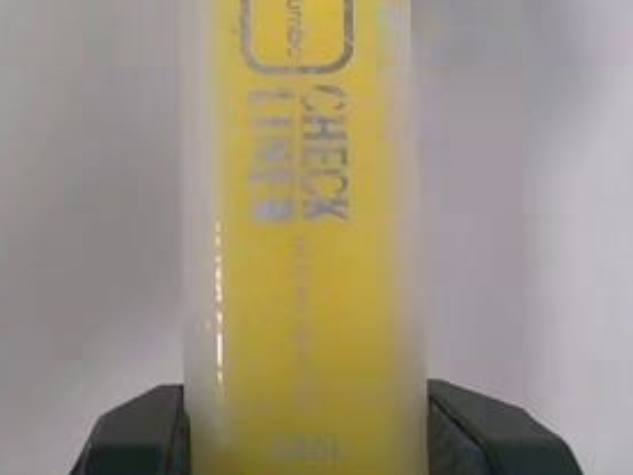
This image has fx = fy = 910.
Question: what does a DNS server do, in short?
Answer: translates domain names to IP addresses

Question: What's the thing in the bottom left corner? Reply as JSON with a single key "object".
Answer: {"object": "dark gripper finger"}

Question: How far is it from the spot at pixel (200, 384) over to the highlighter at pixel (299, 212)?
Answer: 20 mm

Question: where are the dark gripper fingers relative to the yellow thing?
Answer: on either side of it, near the bottom

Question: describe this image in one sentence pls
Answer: A blurry close-up of a yellow cylindrical object with worn grey printing, upright between two dark gripper fingers against a plain pale grey background.

